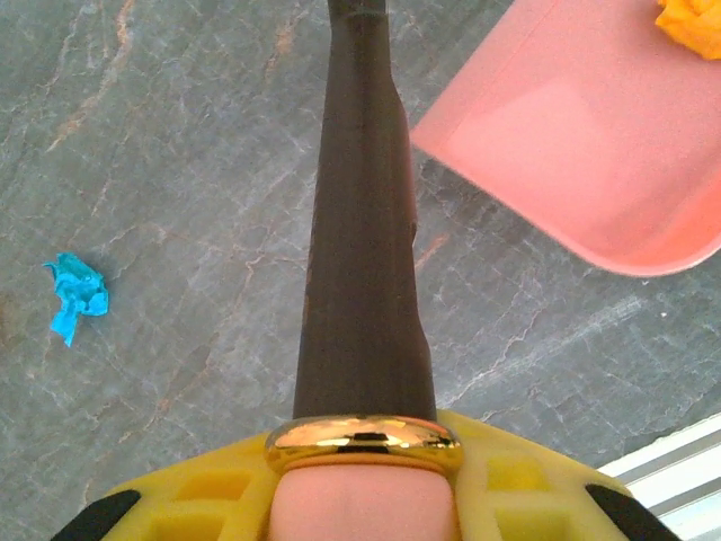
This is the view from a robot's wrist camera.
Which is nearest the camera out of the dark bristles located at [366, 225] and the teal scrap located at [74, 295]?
The dark bristles.
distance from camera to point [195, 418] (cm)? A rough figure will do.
33 centimetres.
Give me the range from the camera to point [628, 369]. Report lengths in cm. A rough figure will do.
29 centimetres.
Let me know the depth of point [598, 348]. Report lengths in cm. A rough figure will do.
29 centimetres.
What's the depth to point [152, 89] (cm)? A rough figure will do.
30 centimetres.
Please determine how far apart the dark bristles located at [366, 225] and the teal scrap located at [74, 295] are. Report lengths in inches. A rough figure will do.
11 inches.
